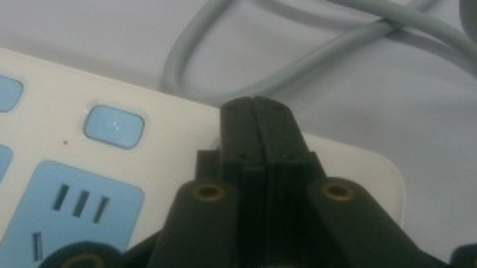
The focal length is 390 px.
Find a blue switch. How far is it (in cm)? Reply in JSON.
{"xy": [115, 125], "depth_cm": 12.2}
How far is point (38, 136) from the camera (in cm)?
12.0
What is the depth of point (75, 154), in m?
0.12
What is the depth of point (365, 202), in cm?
6.8
